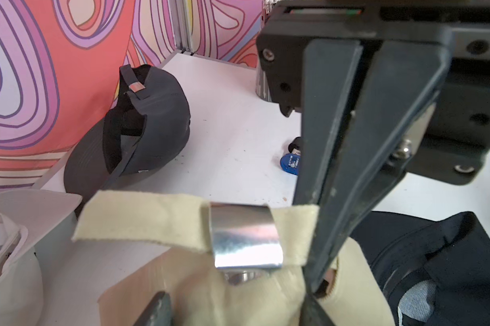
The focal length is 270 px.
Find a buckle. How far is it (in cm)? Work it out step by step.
Position in the image: (244, 239)
Opposite edges: (211, 247), (276, 229)
Size in pixels = sqrt((276 - 211)^2 + (247 - 229)^2) = 67 px
True size ≈ 2.1 cm
Depth = focal length * true size / size in pixels = 270 * 2.1 / 67 = 8.5 cm
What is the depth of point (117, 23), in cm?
55.5
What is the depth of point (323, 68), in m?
0.098
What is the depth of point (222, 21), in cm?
69.4
